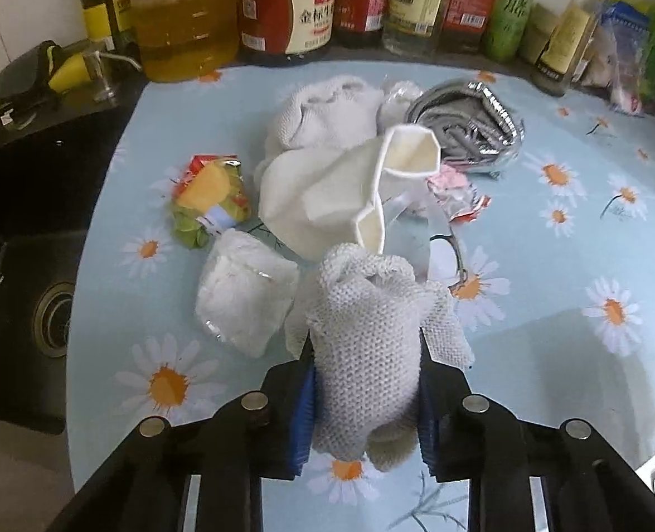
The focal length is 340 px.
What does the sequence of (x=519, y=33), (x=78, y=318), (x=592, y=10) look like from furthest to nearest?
(x=519, y=33), (x=592, y=10), (x=78, y=318)

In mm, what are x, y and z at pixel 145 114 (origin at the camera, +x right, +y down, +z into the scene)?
(-174, -137, 268)

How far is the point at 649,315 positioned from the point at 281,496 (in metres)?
0.299

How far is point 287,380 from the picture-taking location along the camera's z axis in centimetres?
9.0

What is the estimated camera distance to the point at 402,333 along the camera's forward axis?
9.1 centimetres

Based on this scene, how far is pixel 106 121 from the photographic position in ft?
0.947

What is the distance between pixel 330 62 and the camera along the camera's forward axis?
0.313 meters

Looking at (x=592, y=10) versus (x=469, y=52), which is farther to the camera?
(x=469, y=52)

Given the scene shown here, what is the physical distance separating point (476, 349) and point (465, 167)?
0.363 ft

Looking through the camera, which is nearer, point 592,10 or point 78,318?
point 78,318

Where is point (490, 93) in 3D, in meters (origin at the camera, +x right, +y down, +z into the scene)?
(0.094, -0.102, 0.168)

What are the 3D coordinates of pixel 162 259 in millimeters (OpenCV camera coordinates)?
(-106, -4, 202)

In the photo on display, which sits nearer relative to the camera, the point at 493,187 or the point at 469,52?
the point at 493,187

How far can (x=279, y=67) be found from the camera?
0.304 m

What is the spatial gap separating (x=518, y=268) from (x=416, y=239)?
0.241 feet

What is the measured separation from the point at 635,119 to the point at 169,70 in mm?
637

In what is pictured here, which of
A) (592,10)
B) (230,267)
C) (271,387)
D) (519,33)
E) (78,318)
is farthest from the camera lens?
(519,33)

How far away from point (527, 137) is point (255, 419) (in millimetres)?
328

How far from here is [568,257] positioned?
0.694 ft

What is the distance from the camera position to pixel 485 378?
17.3 centimetres

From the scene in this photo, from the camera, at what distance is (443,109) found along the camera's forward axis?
190mm

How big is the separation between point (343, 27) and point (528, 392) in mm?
376

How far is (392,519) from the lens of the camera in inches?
5.41
